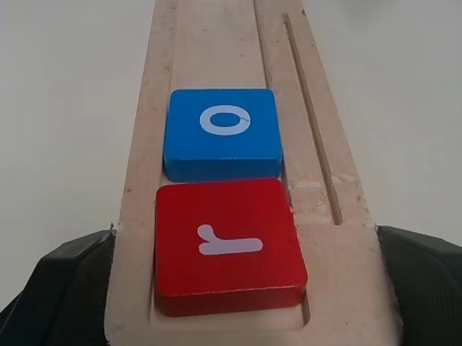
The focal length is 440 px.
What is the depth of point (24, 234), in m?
0.111
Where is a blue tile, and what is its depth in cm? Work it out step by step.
Pixel: (223, 134)
Edges: (165, 136), (278, 134)
Span in the image = √((278 − 165)² + (136 − 134)²) = 113 px
Real span ≈ 3.0 cm
Depth = focal length × real span ÷ span in the image = 440 × 3.0 ÷ 113 = 11.7 cm
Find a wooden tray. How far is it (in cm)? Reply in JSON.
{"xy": [220, 35], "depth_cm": 16.4}
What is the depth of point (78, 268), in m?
0.080
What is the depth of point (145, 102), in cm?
13.4
